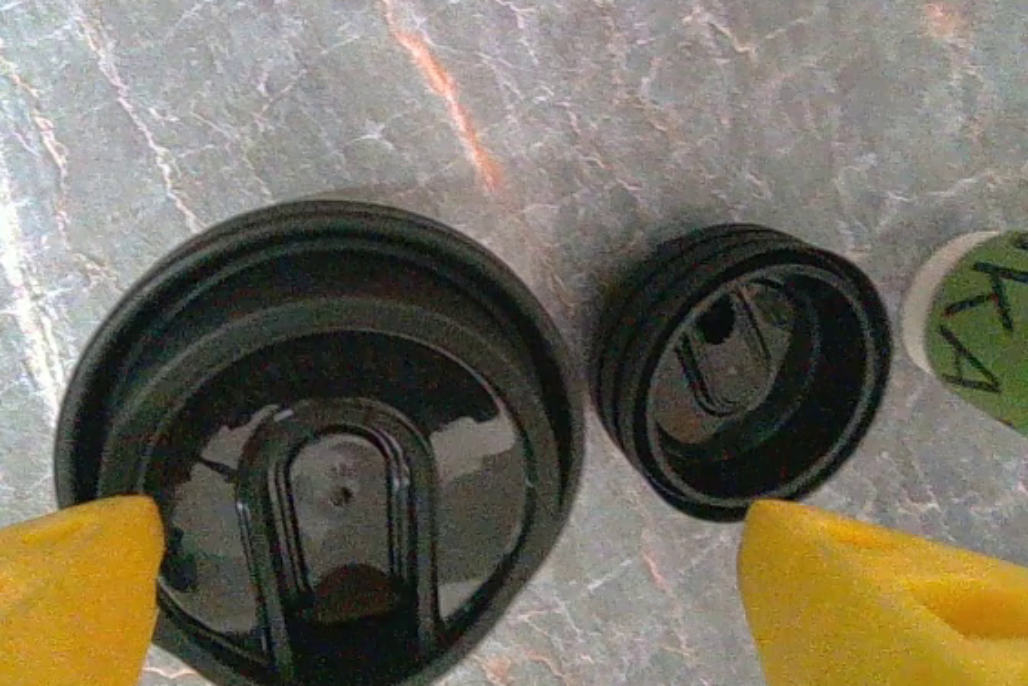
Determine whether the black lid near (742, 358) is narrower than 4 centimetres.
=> no
